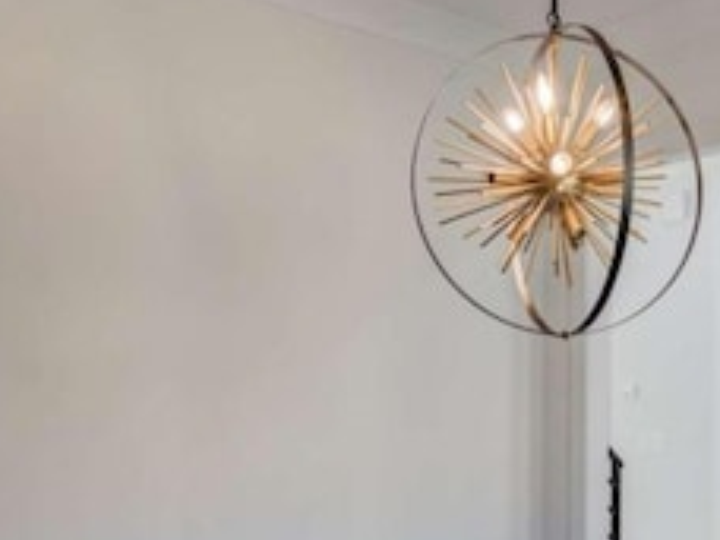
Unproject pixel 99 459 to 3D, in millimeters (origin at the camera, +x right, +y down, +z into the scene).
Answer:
(-861, 646, 3344)

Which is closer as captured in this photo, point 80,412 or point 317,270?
point 80,412

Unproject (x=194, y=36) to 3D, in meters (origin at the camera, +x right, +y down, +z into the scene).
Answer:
(-0.57, -0.81, 3.70)

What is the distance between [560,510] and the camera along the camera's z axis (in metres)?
4.46

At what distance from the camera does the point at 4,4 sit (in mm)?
3320

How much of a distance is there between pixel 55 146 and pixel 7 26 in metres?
0.38

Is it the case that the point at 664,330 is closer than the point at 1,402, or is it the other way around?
the point at 1,402

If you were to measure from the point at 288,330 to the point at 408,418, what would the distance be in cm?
70

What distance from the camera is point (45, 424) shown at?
3256 mm

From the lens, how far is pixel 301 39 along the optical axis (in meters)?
3.99

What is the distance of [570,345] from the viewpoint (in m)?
4.54

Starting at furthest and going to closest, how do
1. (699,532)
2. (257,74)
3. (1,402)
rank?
(699,532) → (257,74) → (1,402)

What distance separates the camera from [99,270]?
11.2ft

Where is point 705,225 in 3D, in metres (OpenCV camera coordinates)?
(2.30, -0.28, 6.42)

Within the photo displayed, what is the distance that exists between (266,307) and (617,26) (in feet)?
6.58

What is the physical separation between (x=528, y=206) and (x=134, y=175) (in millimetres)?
1723

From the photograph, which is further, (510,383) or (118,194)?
(510,383)

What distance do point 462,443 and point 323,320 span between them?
0.91m

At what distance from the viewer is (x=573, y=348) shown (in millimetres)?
4535

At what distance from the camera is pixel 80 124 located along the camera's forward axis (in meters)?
3.42

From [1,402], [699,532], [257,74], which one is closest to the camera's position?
[1,402]

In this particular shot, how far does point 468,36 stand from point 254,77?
3.70 feet

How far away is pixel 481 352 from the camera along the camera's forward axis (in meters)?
4.41
